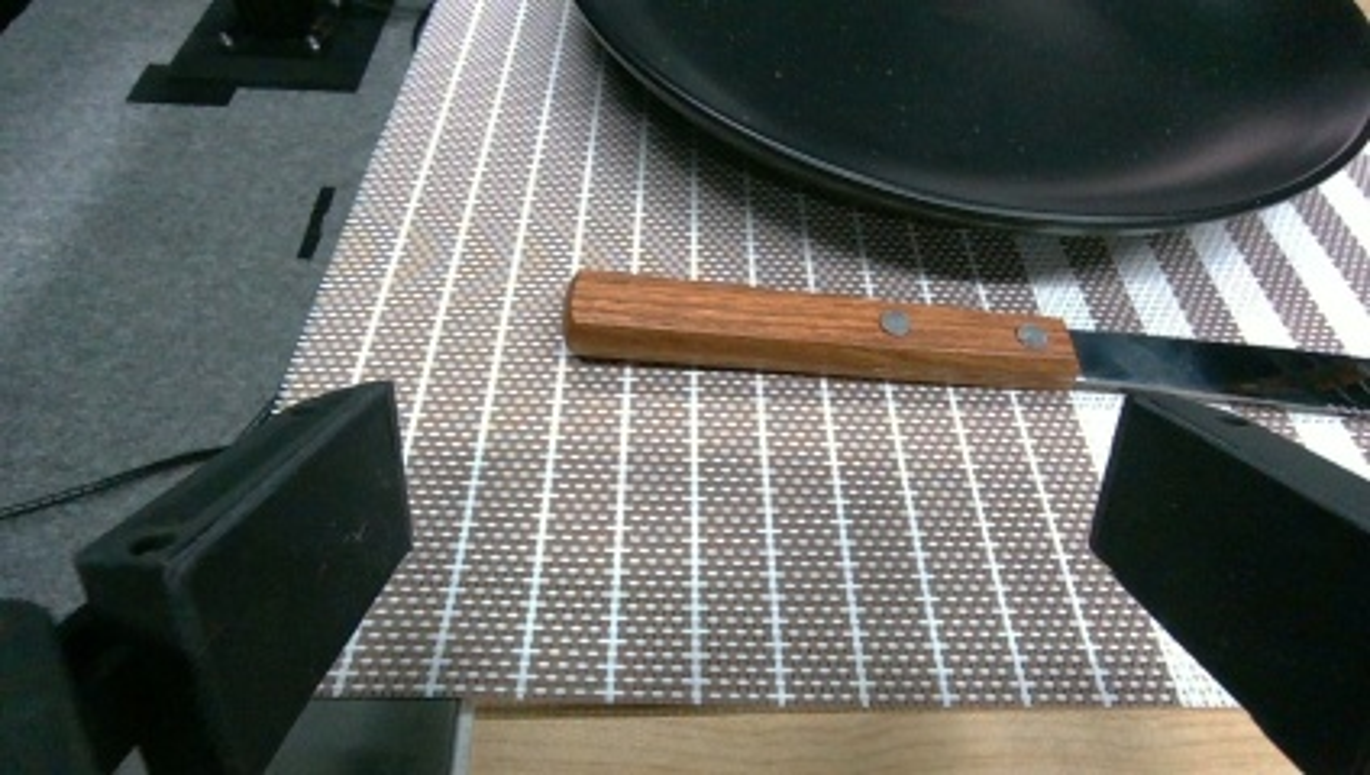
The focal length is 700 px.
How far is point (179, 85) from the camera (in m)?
1.148
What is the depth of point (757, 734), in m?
0.101
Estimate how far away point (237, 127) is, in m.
1.101
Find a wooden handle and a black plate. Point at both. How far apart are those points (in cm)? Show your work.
Wooden handle: pixel (641, 318), depth ~ 12.7 cm
Black plate: pixel (1029, 114), depth ~ 18.1 cm
Offset in the image plane ~ 11.3 cm
Depth offset = 18.1 - 12.7 = 5.4 cm
Straight-line distance = sqrt(offset in the image plane**2 + depth offset**2) = sqrt(11.3**2 + 5.4**2) = 12.5 cm
